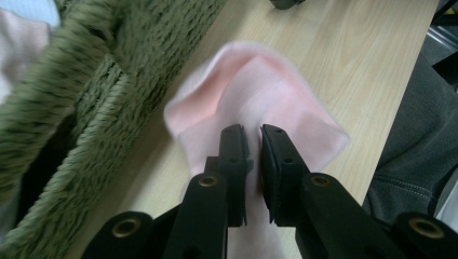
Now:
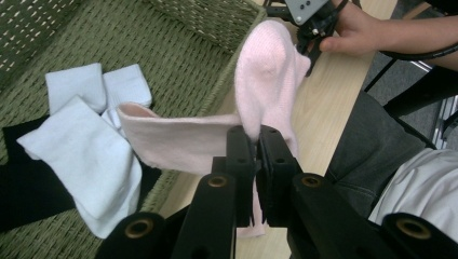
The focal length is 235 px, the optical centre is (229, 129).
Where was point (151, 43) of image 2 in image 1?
out of view
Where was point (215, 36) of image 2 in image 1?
out of view
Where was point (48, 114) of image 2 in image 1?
out of view
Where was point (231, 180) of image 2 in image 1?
on the gripper
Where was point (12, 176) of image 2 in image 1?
out of view
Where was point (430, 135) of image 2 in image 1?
hidden
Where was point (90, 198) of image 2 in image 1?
out of view
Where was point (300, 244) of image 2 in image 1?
on the gripper
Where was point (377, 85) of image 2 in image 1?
hidden
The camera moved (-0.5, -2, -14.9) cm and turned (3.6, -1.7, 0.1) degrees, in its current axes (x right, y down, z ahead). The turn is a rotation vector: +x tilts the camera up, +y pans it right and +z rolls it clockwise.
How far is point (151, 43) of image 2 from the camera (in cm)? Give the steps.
Match in image 1: out of view, so can't triangulate
Depth ≈ 34.4 cm
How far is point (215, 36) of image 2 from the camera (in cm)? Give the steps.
Match in image 1: out of view, so can't triangulate
Depth ≈ 33.9 cm
